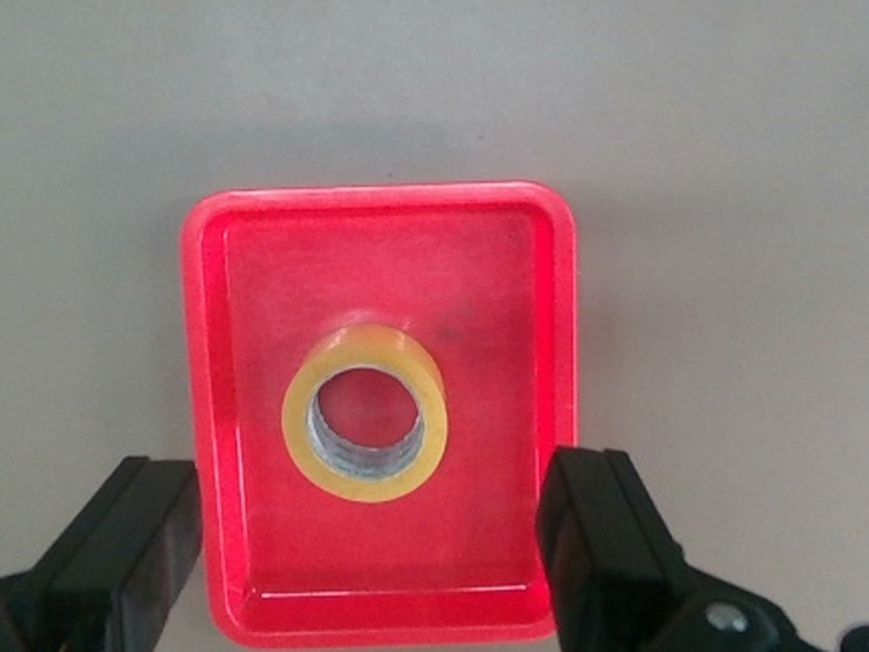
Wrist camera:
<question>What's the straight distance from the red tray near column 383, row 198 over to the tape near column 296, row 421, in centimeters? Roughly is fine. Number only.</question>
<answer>16</answer>
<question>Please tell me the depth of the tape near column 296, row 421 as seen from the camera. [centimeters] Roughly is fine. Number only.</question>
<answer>52</answer>
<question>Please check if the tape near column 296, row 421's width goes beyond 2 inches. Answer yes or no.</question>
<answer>Yes.</answer>
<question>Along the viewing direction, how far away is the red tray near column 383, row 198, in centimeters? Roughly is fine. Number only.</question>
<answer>52</answer>
